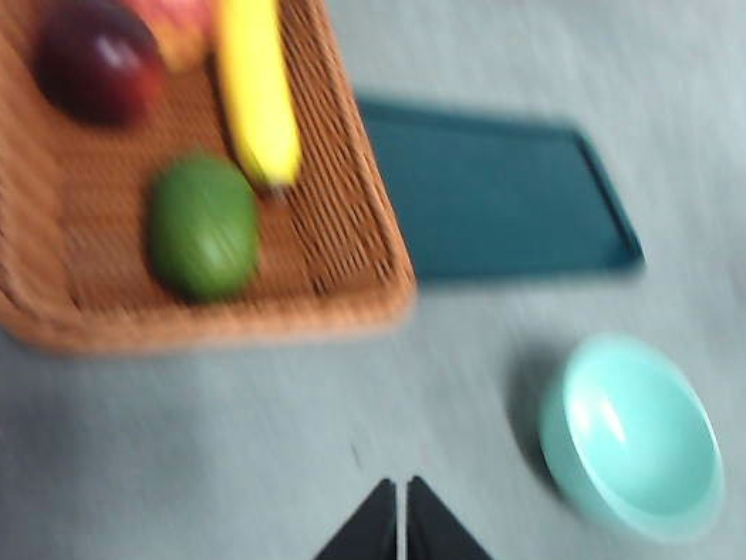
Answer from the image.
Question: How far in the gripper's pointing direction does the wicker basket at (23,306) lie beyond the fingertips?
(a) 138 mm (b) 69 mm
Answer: a

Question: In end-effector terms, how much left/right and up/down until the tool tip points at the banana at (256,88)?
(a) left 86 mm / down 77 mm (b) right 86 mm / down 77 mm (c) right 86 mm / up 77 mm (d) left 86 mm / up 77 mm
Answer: d

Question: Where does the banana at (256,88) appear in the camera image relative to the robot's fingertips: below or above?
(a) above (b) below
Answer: a

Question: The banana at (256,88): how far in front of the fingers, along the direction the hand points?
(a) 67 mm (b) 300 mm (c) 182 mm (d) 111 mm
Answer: b

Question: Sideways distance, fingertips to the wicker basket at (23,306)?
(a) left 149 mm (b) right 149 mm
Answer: a

